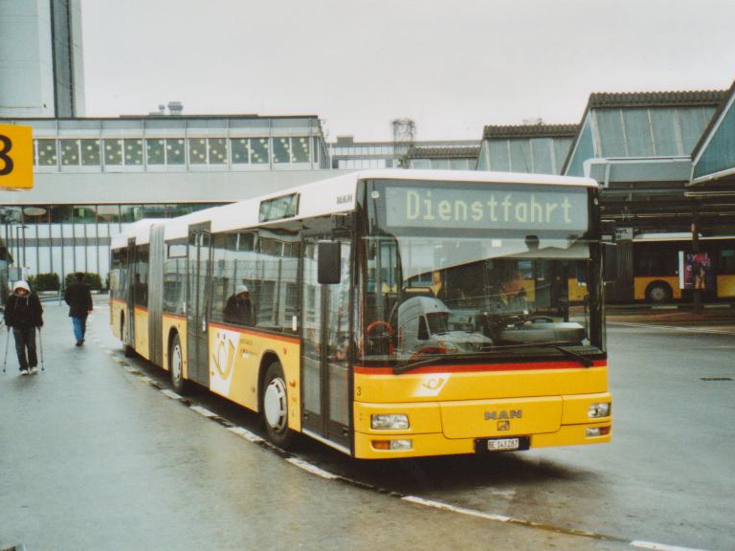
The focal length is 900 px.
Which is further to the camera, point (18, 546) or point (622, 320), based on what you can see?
point (622, 320)

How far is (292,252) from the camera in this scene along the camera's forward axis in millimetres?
9018

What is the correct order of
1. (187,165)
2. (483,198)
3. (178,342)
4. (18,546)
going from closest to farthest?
(18,546) → (483,198) → (178,342) → (187,165)

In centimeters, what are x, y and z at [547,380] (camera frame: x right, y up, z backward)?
(153, -89, -762)

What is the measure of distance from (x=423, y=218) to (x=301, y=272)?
179cm

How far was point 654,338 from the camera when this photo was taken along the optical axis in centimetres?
2390

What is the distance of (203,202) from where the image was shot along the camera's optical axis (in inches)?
2413

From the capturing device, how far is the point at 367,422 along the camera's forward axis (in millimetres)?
7211

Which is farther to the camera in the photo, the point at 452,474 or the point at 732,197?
the point at 732,197

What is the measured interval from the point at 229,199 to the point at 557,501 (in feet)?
181

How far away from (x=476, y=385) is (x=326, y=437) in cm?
150

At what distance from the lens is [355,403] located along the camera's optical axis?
7.35 metres

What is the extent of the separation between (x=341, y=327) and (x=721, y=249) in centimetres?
3381

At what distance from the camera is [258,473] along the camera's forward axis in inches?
325

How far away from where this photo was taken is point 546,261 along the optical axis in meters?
7.71

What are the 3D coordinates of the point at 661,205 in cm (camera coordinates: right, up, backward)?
(1002, 240, -3069)

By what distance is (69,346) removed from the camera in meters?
22.5

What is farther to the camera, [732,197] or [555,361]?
[732,197]

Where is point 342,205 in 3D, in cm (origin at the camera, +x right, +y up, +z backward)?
(-22, 60, -769)

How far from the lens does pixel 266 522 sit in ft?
21.5

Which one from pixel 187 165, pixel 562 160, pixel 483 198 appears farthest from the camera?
pixel 187 165

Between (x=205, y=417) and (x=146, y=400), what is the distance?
1949 mm

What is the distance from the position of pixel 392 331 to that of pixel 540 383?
4.53ft
